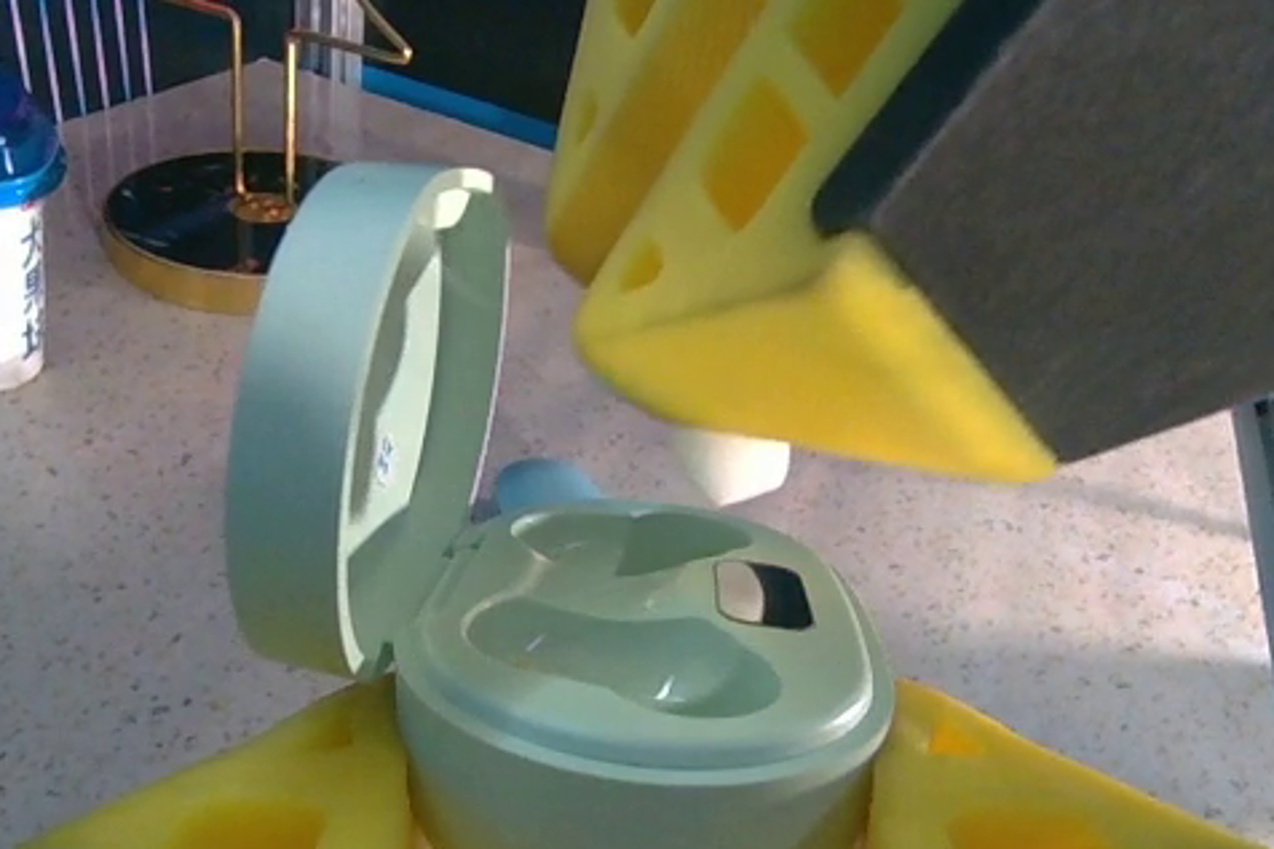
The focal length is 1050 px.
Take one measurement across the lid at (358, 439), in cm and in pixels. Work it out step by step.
Actual size ~ 3.7 cm
Edges: (320, 667), (404, 168)
Size in pixels = sqrt((404 - 320)**2 + (667 - 168)**2) = 506 px
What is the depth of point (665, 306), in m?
0.082
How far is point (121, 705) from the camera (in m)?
0.312
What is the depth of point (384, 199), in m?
0.076
